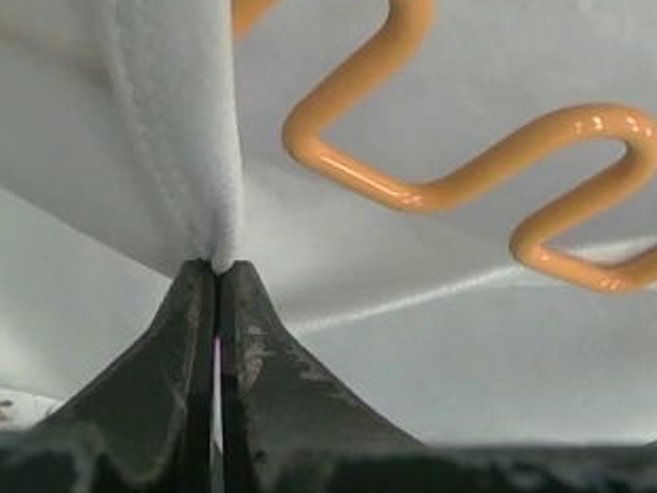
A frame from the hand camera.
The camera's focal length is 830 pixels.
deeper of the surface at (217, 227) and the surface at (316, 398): The surface at (217, 227)
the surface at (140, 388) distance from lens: 90 mm
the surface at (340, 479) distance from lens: 34 mm
